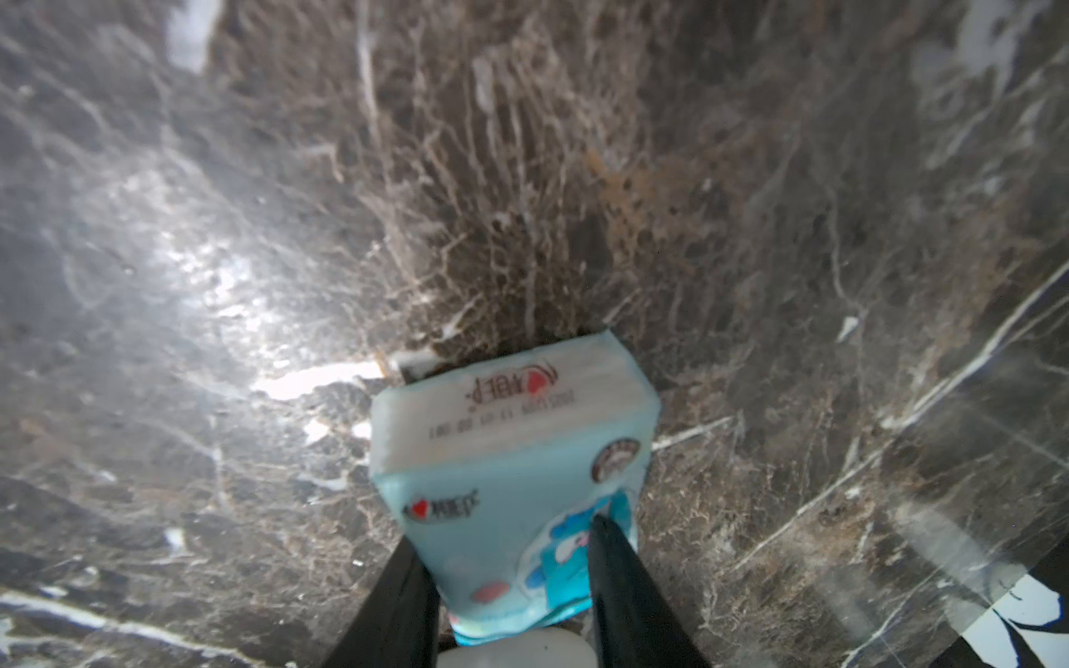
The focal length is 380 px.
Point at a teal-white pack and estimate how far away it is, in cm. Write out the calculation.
Location: (510, 446)
Edge pixels: (401, 526), (649, 454)
Size in pixels = √((649 − 401)² + (526 − 454)²) = 258 px
Physical size ≈ 5.0 cm
Depth = focal length × physical size / size in pixels = 380 × 5.0 / 258 = 7.4 cm
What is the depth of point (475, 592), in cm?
8.6
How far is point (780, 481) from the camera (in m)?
0.144
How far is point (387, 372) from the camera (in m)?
0.083
